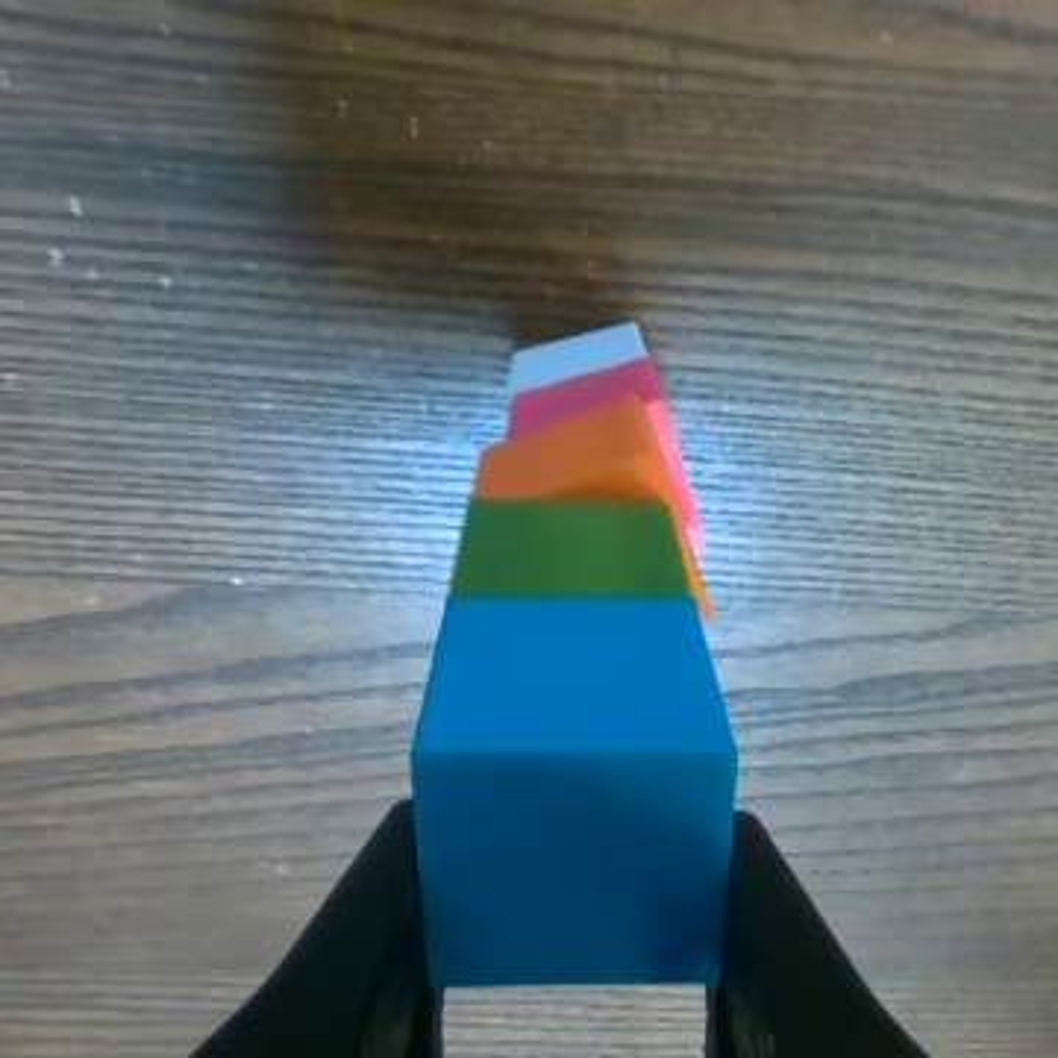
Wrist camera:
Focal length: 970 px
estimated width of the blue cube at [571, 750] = 0.025 m
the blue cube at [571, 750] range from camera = 0.075 m
